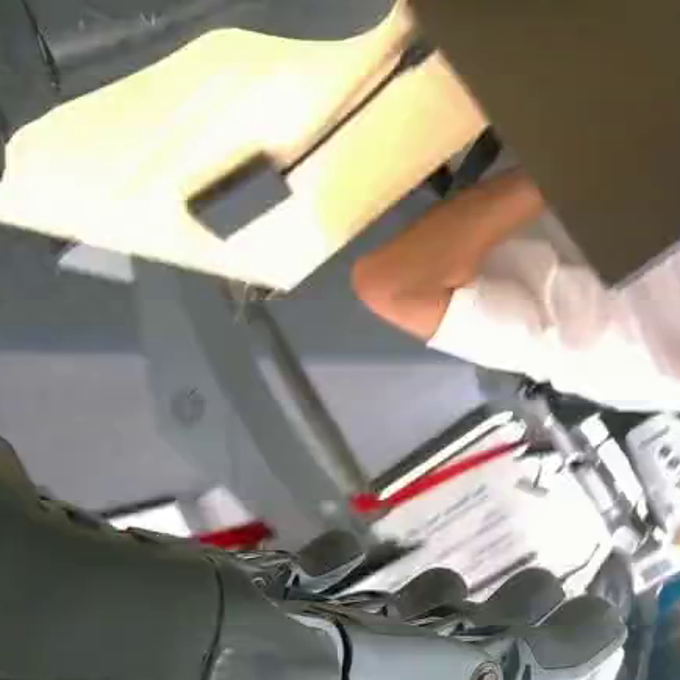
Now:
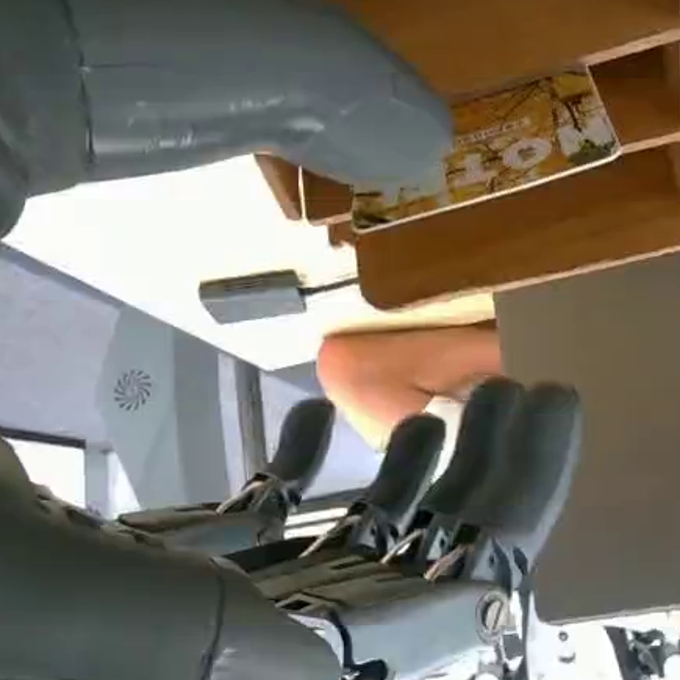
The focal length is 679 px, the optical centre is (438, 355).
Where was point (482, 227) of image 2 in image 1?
out of view
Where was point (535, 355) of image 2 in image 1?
[509, 86]
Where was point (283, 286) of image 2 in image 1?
[260, 173]
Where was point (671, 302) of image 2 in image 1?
out of view
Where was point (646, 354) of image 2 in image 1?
[611, 27]
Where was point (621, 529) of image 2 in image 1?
[648, 177]
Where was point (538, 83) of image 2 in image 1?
out of view
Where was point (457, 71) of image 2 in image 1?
out of view
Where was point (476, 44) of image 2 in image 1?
out of view
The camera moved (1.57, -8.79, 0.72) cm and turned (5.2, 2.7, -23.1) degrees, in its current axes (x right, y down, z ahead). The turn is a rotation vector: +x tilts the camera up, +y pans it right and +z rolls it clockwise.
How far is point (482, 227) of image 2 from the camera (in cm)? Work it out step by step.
Match in image 1: out of view, so can't triangulate
Depth by eye ≈ 20.1 cm
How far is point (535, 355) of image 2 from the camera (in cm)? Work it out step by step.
Match in image 1: (509, 86)
Lens distortion: small
With the camera's turn undone = (509, 86) rotated by (-5.2, -2.7, 23.1) degrees = (560, 196)
Parallax in y = 196 - 355 = -159 px
Pixels from centre = 196 - 355 = -159 px
Depth = (focal length · move down - pixels from centre · move ahead) / parallax = (679 · (-8.79) - (-159) · 0.72) / (-159) = (-5968.41 - (-114.48)) / (-159) = -5853.93 / (-159) = 36.8 cm
